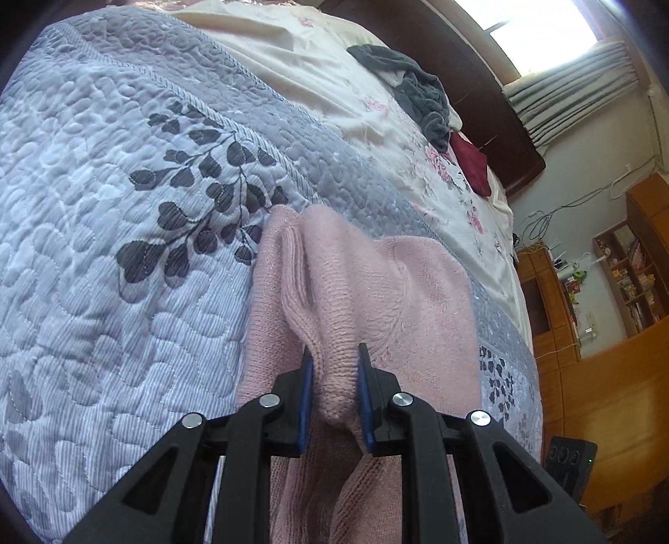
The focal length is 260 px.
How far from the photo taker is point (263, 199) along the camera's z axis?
20.2cm

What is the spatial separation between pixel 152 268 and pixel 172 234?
26 millimetres

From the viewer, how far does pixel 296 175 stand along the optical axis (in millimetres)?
236

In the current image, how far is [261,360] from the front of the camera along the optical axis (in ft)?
0.432

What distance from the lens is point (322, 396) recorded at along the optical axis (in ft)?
0.311

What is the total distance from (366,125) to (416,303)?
0.385m

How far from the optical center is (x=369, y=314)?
0.139m

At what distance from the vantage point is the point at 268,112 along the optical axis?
0.246 m

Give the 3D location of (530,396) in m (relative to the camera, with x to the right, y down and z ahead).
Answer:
(0.583, 0.332, 0.543)

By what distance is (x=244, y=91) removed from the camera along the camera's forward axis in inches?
9.41

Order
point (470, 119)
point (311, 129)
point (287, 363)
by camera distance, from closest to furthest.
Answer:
point (287, 363)
point (311, 129)
point (470, 119)

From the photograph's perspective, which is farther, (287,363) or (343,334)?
(287,363)

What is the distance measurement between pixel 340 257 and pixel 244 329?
0.252 feet

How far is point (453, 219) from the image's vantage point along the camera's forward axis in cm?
61.1

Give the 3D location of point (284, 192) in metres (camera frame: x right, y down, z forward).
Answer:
(-0.046, -0.085, 0.223)

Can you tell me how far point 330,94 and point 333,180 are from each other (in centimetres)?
25.9

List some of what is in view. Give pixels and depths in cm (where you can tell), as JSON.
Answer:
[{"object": "cream floral sheet", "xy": [318, 88], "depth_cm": 36.7}, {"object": "grey-blue quilt", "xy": [105, 234]}, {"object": "small red cloth", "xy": [471, 161], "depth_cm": 99.9}, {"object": "dark grey cloth", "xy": [418, 88], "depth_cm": 77.7}]

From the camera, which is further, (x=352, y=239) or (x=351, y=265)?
(x=352, y=239)
